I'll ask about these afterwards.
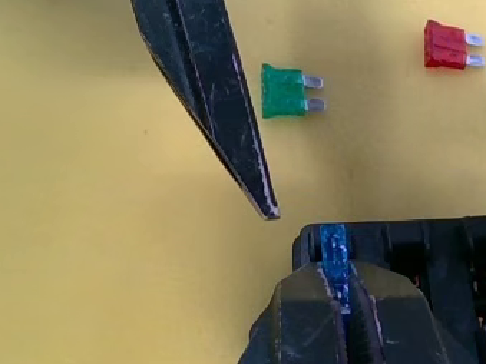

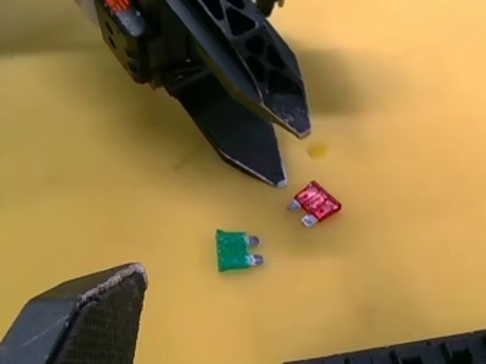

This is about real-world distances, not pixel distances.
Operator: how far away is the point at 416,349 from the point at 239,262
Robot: Somewhere around 8.1 centimetres.
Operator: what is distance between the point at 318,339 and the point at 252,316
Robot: Best guess: 2.8 centimetres.
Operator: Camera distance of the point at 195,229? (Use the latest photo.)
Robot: Roughly 24.6 centimetres from the viewpoint.
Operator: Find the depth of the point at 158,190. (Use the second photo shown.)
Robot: Somewhere near 26.1 centimetres.
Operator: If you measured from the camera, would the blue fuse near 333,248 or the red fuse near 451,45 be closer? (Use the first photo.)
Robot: The blue fuse is the nearer one.
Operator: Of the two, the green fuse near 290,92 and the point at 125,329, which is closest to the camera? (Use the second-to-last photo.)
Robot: The closer one is the point at 125,329.
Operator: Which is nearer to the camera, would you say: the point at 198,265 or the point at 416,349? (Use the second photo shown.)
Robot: The point at 416,349 is the nearer one.
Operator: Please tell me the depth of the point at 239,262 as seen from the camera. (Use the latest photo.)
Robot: Around 23.2 centimetres.
